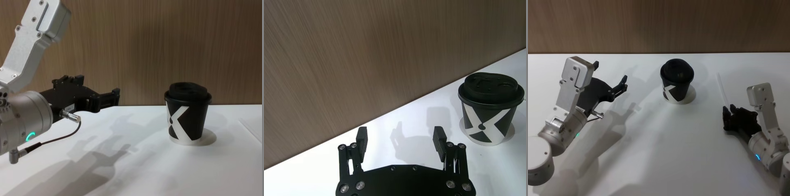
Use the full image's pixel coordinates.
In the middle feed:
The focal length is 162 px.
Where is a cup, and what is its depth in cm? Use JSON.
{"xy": [490, 107], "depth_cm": 21.5}
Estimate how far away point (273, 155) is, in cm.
33.1
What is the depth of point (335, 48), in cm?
31.0
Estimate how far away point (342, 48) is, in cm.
31.6
